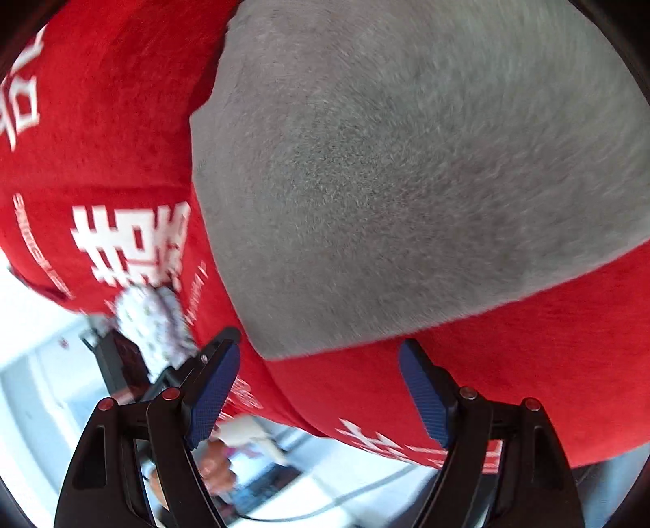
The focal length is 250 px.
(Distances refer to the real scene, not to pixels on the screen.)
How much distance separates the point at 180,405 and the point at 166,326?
0.639 meters

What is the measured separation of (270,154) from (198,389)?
0.122 m

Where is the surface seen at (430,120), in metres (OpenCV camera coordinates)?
(0.038, -0.053, 0.066)

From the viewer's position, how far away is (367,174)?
3.62 inches

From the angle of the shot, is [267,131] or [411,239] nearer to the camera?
[411,239]

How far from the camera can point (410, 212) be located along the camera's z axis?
85mm

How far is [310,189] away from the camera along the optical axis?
116 mm

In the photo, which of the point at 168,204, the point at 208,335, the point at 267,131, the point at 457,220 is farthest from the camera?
the point at 208,335

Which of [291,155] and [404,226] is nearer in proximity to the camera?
[404,226]

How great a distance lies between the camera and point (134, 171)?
0.262 meters

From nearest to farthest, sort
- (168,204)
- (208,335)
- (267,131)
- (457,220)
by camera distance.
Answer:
(457,220) → (267,131) → (168,204) → (208,335)

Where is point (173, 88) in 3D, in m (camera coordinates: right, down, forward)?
(-0.158, -0.203, 0.175)

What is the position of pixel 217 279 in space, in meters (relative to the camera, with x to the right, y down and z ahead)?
(-0.169, 0.004, 0.391)

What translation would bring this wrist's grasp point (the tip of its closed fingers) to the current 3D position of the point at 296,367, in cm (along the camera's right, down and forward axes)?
(-2.4, 5.6, 11.3)

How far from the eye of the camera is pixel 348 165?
0.097 m

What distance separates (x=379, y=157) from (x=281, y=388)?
1.071ft

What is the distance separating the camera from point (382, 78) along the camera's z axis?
0.070 m

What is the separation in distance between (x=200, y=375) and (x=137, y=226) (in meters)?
0.469

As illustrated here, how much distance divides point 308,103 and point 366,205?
0.194ft

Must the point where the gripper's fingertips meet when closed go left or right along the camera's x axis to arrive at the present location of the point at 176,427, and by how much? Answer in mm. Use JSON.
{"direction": "left", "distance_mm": 41}

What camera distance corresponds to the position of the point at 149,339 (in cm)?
56.3

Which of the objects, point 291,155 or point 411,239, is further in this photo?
point 291,155

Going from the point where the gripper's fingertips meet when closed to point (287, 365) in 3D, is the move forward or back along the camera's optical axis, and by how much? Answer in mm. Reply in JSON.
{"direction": "forward", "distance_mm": 133}

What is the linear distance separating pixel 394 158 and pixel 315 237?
0.186 ft

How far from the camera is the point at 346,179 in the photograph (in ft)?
0.327

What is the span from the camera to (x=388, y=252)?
97 mm

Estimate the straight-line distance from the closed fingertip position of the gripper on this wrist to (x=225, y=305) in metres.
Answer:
0.310
